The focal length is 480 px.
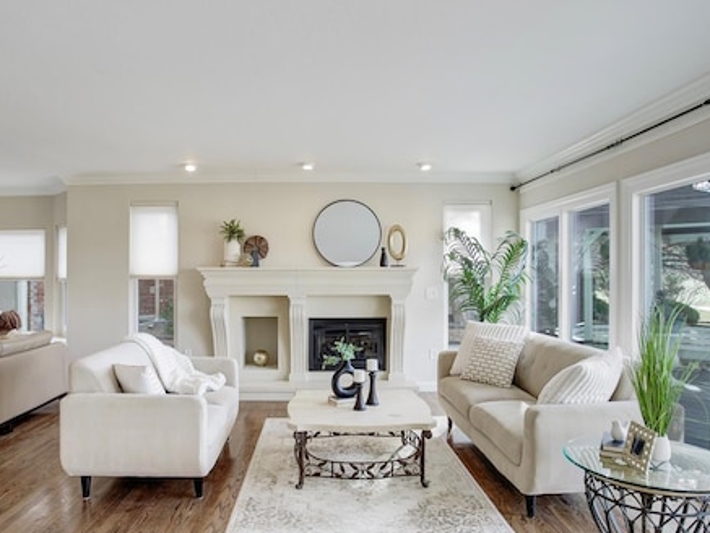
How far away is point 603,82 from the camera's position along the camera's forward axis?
309 cm

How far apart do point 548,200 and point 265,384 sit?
3.67 meters

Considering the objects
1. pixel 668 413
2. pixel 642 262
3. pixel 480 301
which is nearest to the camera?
pixel 668 413

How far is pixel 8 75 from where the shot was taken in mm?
2794

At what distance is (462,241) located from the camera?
5719mm

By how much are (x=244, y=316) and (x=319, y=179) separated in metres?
1.85

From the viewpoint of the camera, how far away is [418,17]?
225cm

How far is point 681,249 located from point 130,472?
3846 millimetres

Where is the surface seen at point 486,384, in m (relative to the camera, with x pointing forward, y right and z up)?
(4.06, 1.08, -0.98)

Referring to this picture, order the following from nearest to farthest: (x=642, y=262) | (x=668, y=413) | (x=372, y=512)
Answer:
(x=668, y=413), (x=372, y=512), (x=642, y=262)

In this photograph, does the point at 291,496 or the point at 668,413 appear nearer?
the point at 668,413

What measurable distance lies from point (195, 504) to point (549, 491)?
6.79ft

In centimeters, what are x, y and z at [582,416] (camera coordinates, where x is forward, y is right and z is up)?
(275, 126, -84)

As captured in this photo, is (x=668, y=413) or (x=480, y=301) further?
(x=480, y=301)

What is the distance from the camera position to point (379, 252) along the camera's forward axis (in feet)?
18.9

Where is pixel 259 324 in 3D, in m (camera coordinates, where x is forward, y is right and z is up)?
(5.83, -1.18, -0.71)

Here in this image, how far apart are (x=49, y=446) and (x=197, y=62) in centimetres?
327

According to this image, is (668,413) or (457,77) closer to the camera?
(668,413)

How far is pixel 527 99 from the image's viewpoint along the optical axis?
3.39 m

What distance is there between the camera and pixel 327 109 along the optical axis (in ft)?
11.4

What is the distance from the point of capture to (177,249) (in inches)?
224

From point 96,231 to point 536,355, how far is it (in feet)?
16.2

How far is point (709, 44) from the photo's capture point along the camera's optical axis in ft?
8.53
